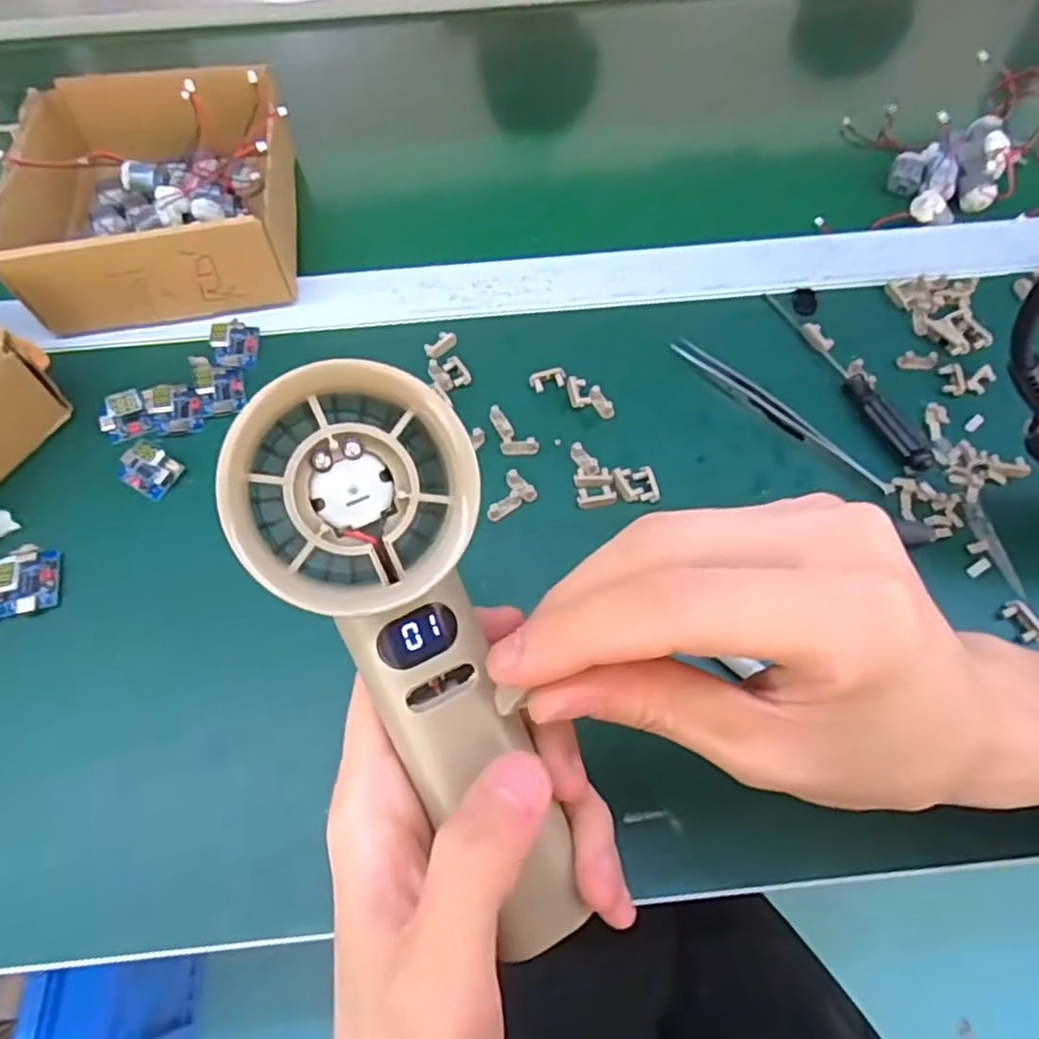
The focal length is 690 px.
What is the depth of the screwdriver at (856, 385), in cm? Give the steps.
Opposite edges: (763, 297), (931, 466)
Real size across the view ≈ 12.7 cm
Size in pixels = sqrt((931 - 763)^2 + (466 - 297)^2) = 238 px
Distance = focal length * real size / size in pixels = 690 * 12.7 / 238 = 36.8 cm
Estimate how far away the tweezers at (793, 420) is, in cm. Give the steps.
Opposite edges: (671, 342), (893, 489)
Real size across the view ≈ 13.7 cm
Size in pixels = sqrt((893 - 671)^2 + (489 - 342)^2) = 266 px
Distance = focal length * real size / size in pixels = 690 * 13.7 / 266 = 35.5 cm
